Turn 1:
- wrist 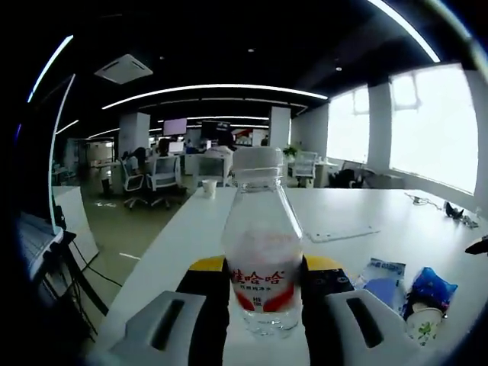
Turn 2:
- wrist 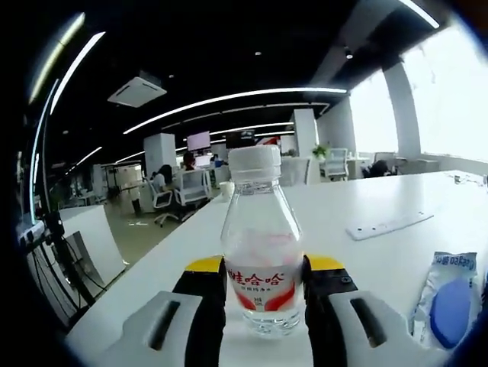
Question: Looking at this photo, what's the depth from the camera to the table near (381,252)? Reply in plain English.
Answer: The table near (381,252) lies at roughly 20.5 centimeters from the camera.

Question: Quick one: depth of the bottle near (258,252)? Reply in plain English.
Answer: The image puts the bottle near (258,252) at a depth of 8.5 centimeters.

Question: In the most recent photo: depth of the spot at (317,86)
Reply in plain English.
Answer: The spot at (317,86) lies at roughly 350.2 centimeters from the camera.

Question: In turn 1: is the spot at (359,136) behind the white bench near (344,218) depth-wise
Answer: yep

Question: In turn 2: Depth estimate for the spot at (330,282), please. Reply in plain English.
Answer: The distance from the camera to the spot at (330,282) is 6.7 centimeters.

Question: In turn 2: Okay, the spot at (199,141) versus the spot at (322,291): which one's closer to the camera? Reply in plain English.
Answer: Looking at the spot at (199,141) and the spot at (322,291), what sits nearer the lens is the spot at (322,291).

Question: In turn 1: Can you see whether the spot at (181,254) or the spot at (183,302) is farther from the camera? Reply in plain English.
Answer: Seen from the camera, of the spot at (181,254) and the spot at (183,302) the further one is the spot at (181,254).

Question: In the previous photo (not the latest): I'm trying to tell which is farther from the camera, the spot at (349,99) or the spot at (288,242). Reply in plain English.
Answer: Between the spot at (349,99) and the spot at (288,242), the one lying at greater depth is the spot at (349,99).

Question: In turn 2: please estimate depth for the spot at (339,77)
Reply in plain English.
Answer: Relative to the camera, the spot at (339,77) sits at a depth of 304.3 centimeters.

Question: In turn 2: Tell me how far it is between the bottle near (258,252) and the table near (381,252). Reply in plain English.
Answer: The distance from the bottle near (258,252) to the table near (381,252) is 25.4 centimeters.

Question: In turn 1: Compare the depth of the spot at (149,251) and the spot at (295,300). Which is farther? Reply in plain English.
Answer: Between the spot at (149,251) and the spot at (295,300), the one lying at greater depth is the spot at (149,251).

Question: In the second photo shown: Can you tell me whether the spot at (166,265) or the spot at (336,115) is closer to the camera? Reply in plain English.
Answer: Comparing the spot at (166,265) with the spot at (336,115), the nearer to the camera is the spot at (166,265).

